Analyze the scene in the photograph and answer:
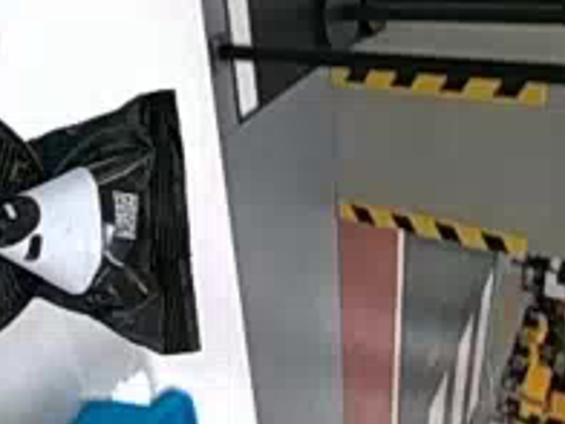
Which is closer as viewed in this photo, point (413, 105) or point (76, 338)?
point (76, 338)

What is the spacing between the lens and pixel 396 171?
2600mm

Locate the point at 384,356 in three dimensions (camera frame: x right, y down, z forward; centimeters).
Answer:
(64.9, 92.9, 403.9)

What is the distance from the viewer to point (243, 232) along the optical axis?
2.162 m

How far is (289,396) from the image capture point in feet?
9.217

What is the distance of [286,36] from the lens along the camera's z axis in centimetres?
218.1

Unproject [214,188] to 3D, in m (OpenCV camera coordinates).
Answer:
(-0.063, -0.021, 0.569)

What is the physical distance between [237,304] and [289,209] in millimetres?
1797

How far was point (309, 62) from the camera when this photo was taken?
1.701 meters

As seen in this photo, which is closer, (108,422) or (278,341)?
(108,422)

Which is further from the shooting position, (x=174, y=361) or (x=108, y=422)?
(x=174, y=361)

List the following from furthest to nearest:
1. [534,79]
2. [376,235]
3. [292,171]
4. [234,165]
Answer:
1. [376,235]
2. [292,171]
3. [234,165]
4. [534,79]

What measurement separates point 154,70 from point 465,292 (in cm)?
593.6

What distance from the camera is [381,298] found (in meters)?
3.749

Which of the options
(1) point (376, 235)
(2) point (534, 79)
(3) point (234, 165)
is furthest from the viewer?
(1) point (376, 235)

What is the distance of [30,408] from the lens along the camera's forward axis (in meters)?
0.418

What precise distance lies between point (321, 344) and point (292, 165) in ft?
3.440

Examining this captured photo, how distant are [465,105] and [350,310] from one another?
136.1 cm

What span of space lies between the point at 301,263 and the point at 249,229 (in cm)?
50.0

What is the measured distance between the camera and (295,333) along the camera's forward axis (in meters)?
2.732

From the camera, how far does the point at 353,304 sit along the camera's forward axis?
3.316 metres

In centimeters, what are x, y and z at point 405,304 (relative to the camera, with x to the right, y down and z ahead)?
(81.4, 62.4, 424.6)

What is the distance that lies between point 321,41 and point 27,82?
2155mm
